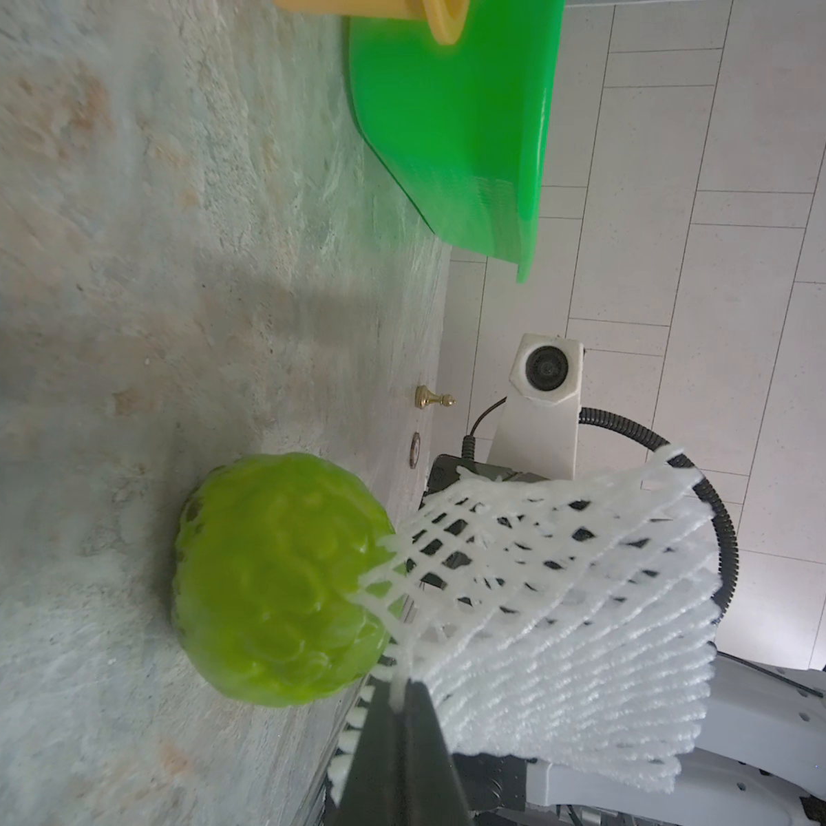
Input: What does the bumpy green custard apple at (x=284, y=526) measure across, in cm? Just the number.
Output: 5.1
